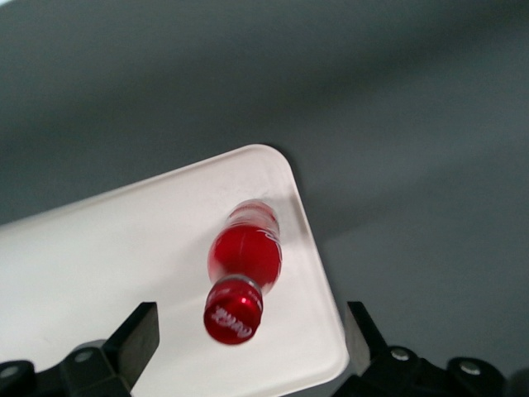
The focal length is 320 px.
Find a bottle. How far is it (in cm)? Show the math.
Position in the image: (245, 251)
Opposite edges: (207, 258), (273, 284)
Apparent size = √((273 − 207)² + (284 − 258)²) = 71 px
Physical size ≈ 4.6 cm
Depth = focal length × physical size ÷ apparent size = 320 × 4.6 ÷ 71 = 20.7 cm
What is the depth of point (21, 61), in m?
0.291
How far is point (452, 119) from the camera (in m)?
0.308
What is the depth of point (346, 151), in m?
0.311
